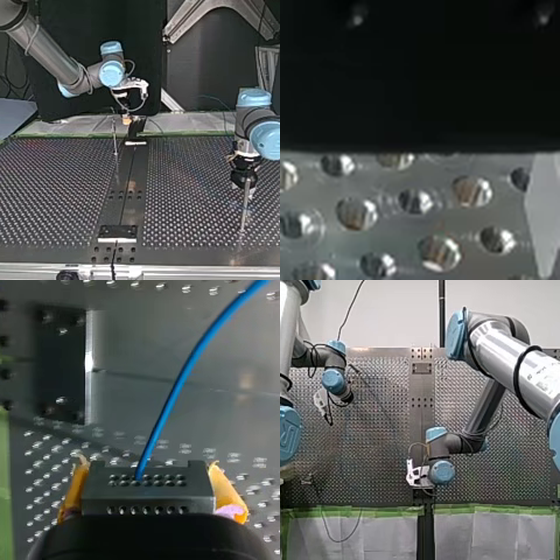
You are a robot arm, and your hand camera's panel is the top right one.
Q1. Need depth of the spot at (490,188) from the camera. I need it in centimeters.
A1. 19.6 centimeters

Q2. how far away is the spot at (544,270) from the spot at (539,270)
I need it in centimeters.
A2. 0.5 centimeters

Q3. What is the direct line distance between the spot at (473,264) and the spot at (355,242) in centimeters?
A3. 2.6 centimeters

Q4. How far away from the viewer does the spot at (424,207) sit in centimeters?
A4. 18.9 centimeters

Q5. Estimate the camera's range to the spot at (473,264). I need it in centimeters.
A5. 18.0 centimeters

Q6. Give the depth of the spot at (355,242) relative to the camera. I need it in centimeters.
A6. 17.8 centimeters

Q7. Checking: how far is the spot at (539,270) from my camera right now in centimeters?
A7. 17.9 centimeters

